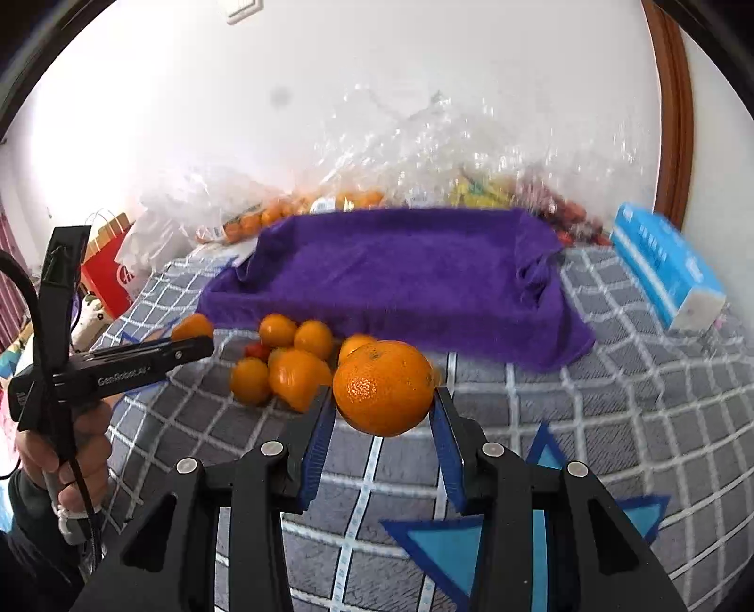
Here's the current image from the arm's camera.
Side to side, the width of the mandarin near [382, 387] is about 3.9 centimetres.
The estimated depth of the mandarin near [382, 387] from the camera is 10.3 centimetres.
